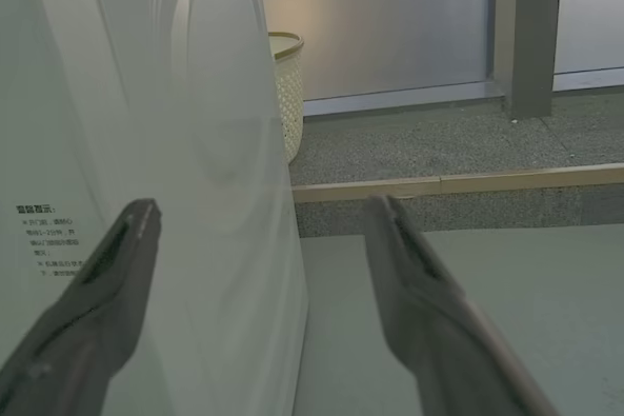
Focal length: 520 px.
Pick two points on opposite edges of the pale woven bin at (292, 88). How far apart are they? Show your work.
Physical size ≈ 21.2 cm
Edge pixels: (285, 32), (300, 142)
Size in the image = √((300 − 285)² + (142 − 32)²) = 111 px
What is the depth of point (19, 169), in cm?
26.8
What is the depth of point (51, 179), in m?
0.27
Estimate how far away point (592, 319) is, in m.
0.77
